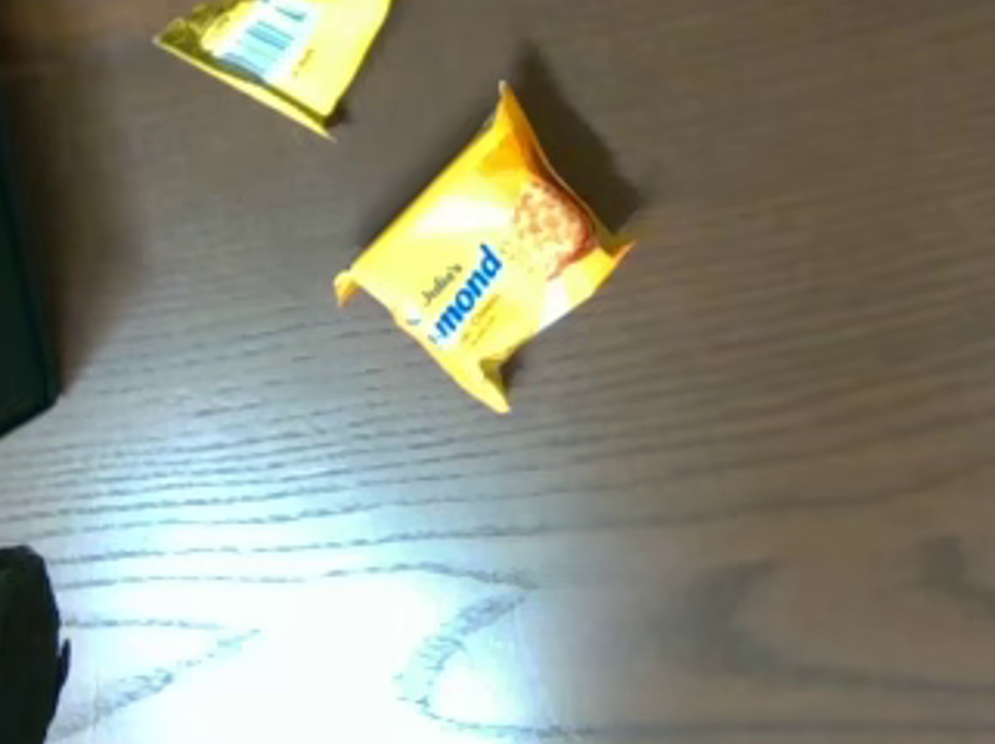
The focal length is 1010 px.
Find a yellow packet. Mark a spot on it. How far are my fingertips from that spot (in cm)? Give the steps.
Where the fingertips would meet: at (527, 622), depth: about 9.5 cm
Yellow packet: at (494, 255), depth: about 27.5 cm
Forward = object depth - fingertip depth = 27.5 - 9.5 = 18.0 cm
Right of the fingertips: about -0.9 cm
Down from the fingertips: about -3.4 cm
Straight-line distance = sqrt(forward^2 + right^2 + down^2) = sqrt(18.0^2 + (-0.9)^2 + (-3.4)^2) = 18.3 cm
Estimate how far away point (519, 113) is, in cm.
27.6
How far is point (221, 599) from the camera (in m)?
0.32
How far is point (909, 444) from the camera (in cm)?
30.6
